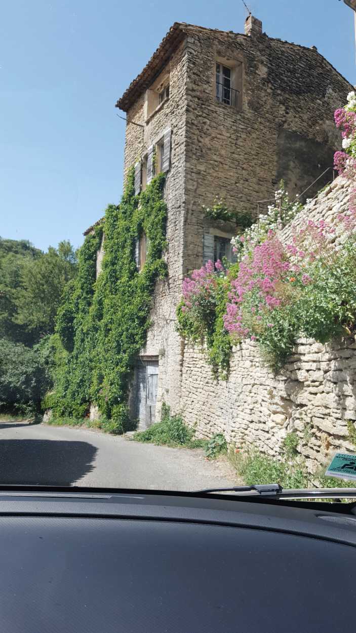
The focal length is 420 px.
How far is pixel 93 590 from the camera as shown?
30.2 inches

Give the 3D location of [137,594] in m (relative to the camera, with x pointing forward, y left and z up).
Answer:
(0.76, 0.07, -0.50)

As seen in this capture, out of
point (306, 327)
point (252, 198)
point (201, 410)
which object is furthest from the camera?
point (252, 198)

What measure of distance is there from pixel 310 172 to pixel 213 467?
960 centimetres

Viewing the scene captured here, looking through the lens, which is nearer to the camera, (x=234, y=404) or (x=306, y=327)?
(x=306, y=327)

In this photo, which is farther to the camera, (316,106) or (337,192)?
(316,106)

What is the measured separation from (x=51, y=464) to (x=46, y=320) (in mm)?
22474

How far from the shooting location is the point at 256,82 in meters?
12.1

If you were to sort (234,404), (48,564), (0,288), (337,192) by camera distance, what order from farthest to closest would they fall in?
(0,288), (234,404), (337,192), (48,564)

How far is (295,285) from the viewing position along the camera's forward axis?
501 centimetres

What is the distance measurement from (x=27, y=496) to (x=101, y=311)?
45.1ft

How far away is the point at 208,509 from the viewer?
1118 millimetres

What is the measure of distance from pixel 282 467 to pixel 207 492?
13.7 ft

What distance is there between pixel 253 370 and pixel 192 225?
525cm

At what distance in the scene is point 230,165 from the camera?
11.5m

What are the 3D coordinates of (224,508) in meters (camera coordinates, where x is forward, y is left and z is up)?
(1.17, -0.13, -0.53)

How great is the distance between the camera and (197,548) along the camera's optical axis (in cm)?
89

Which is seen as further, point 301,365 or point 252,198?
point 252,198

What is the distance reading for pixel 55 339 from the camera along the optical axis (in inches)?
725

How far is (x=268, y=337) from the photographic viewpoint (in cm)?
556

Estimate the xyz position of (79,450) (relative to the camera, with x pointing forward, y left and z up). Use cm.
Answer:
(804, 188, -255)

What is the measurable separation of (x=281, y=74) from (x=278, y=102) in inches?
34.7

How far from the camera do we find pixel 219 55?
11633 millimetres
